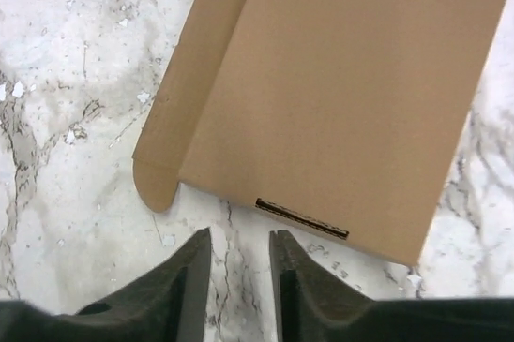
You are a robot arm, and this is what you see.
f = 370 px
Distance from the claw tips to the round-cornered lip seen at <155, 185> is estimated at 7.9 centimeters.
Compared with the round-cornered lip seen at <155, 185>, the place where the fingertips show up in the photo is lower.
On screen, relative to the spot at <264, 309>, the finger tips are higher.
